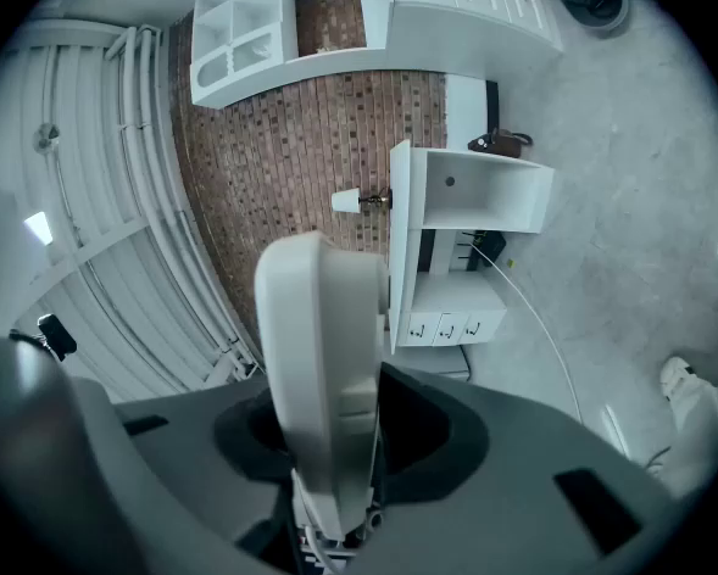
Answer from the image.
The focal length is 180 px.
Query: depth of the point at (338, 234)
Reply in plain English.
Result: The camera sees the point at (338, 234) at a depth of 4.4 ft.
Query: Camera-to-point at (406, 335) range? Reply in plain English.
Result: Seen from the camera, the point at (406, 335) lies at a depth of 3.8 ft.
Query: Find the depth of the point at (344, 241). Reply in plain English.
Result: As far as I can tell, the point at (344, 241) is 4.5 ft from the camera.
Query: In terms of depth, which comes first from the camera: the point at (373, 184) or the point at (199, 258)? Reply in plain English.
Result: In this photo, of the point at (373, 184) and the point at (199, 258), the one closer to the camera is the point at (373, 184).
